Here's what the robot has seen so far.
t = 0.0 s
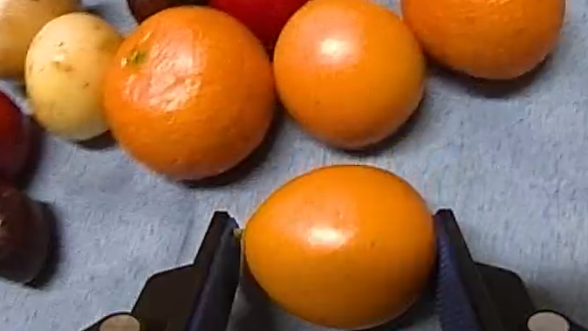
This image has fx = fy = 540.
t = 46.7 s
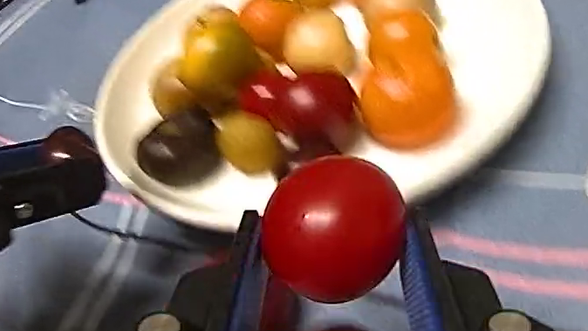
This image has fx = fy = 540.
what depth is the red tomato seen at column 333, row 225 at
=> 4.0 in
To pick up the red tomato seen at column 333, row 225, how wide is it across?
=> 1.2 in
